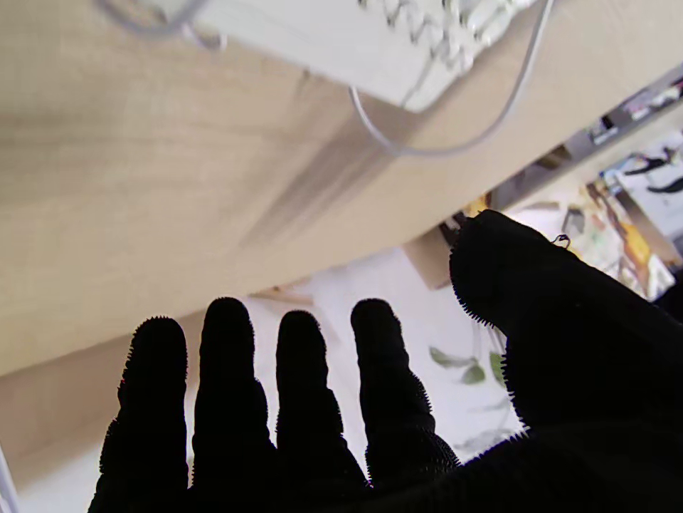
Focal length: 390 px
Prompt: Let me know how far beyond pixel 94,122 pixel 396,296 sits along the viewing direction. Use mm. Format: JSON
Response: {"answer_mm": 641}

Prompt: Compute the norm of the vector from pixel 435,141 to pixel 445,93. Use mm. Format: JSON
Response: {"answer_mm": 86}

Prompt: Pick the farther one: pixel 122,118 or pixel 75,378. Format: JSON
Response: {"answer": "pixel 75,378"}

